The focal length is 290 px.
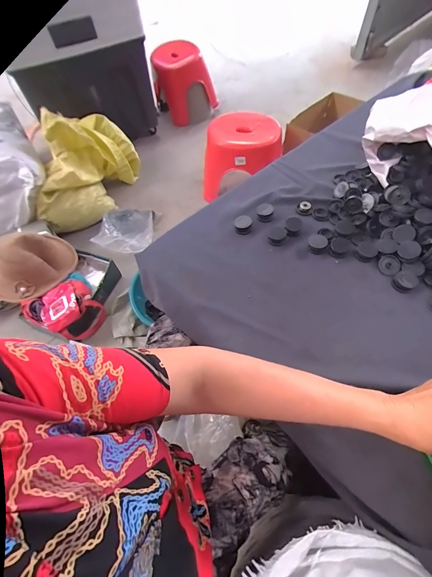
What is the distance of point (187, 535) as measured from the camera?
0.32 meters

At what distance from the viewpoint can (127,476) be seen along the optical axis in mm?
255

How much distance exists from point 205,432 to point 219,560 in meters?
0.44

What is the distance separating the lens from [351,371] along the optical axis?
0.42 metres

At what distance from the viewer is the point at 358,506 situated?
13.91 inches

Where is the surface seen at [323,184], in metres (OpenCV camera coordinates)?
(0.231, -0.222, 0.623)

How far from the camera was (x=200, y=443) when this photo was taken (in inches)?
31.99

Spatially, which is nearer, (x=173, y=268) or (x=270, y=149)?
(x=173, y=268)

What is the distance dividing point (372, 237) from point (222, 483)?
0.48 metres

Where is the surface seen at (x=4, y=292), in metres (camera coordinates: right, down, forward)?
(-0.709, 0.014, 0.973)

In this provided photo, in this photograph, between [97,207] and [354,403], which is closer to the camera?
[354,403]

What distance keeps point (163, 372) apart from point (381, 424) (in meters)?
0.24

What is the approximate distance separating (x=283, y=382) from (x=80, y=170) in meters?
1.24

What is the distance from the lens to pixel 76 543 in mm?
186

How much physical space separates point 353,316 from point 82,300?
79.7cm

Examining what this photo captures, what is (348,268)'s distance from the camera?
1.676ft

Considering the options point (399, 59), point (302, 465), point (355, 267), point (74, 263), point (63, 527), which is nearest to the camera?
point (63, 527)

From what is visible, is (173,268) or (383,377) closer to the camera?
(383,377)

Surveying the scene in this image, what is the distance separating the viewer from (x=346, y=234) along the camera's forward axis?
21.51 inches

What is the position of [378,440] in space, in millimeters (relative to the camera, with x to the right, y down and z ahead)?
(196, 183, 349)

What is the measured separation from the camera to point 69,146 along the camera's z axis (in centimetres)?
118.5

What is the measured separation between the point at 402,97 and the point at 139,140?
1444 mm

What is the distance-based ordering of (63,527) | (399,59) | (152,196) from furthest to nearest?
(399,59)
(152,196)
(63,527)
